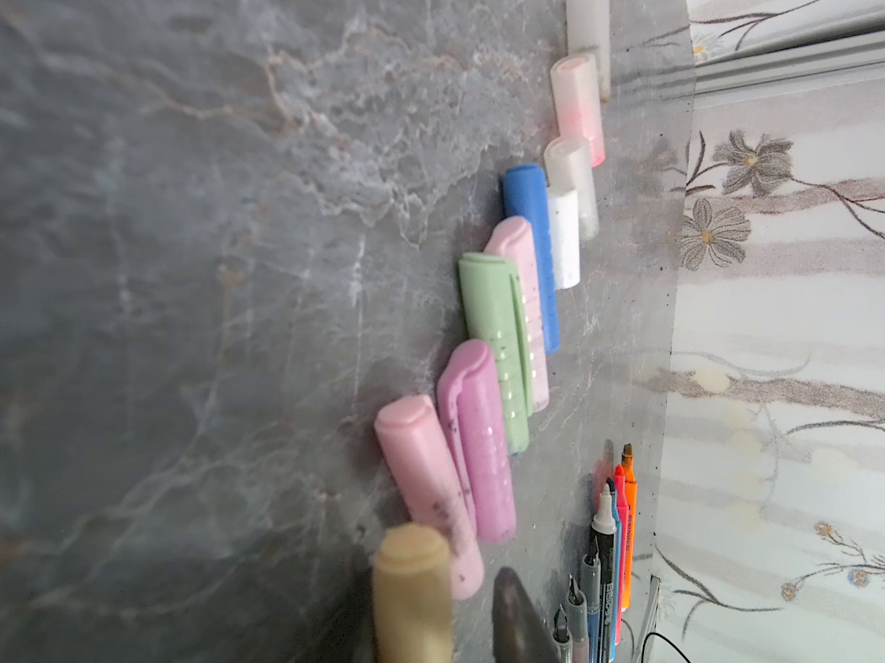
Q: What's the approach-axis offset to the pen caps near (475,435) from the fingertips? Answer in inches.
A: 1.1 inches.
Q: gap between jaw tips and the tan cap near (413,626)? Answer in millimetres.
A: 25 millimetres.
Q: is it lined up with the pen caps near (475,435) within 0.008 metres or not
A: No.
